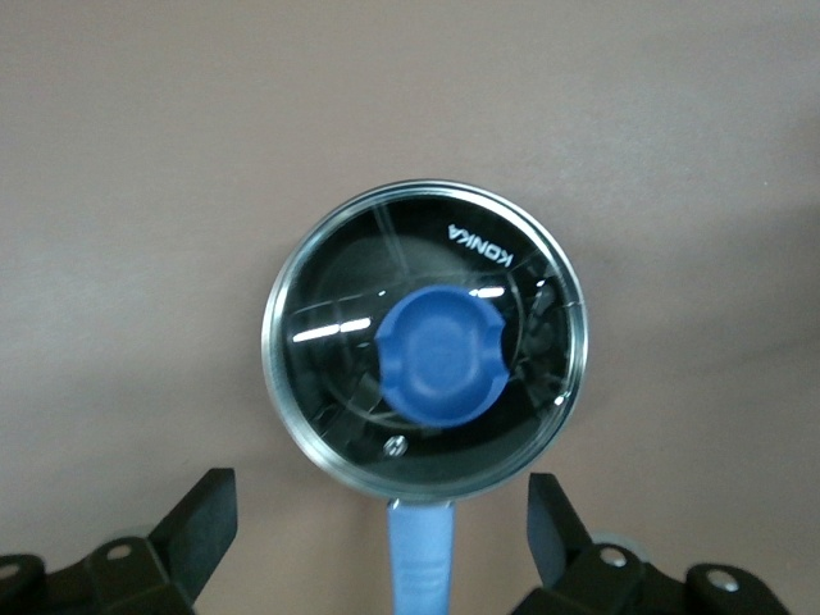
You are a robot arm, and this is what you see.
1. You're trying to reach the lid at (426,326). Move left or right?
right
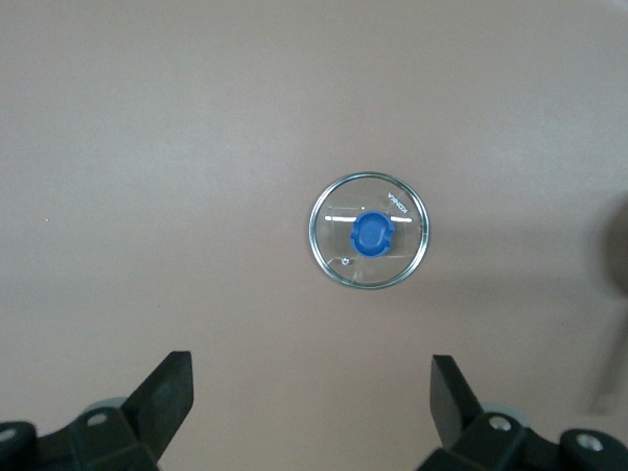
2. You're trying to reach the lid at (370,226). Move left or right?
right
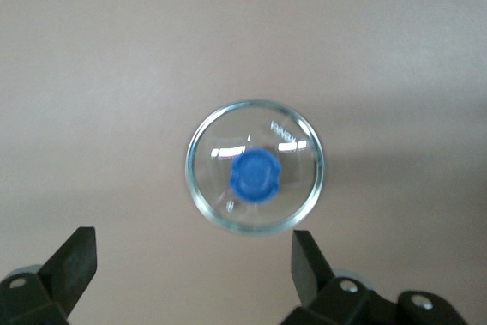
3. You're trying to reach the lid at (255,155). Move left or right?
right
